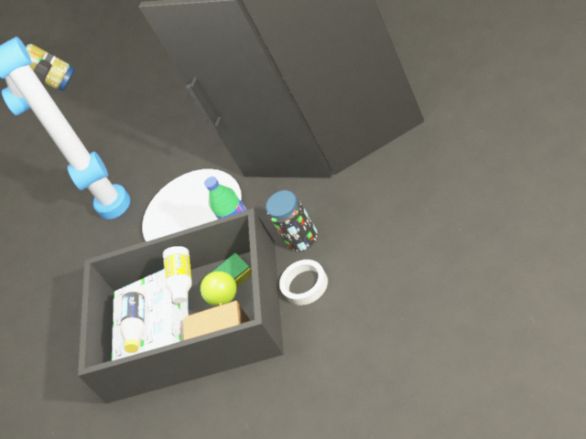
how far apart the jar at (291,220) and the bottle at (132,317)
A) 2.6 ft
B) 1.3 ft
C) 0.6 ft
B
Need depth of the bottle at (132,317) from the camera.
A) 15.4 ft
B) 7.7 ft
B
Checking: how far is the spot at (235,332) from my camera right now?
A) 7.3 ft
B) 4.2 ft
A
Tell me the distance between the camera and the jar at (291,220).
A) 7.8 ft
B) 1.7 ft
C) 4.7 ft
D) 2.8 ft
A
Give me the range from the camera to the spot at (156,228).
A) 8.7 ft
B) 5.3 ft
A
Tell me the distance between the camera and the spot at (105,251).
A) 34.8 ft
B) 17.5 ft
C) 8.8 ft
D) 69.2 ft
C
